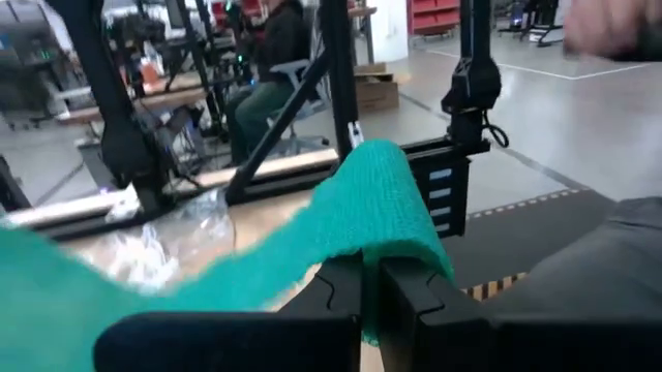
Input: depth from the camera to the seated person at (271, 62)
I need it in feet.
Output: It's about 7.1 feet away.
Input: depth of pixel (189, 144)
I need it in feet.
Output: It's about 8.0 feet away.
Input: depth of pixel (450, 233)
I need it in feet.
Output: It's about 2.4 feet away.
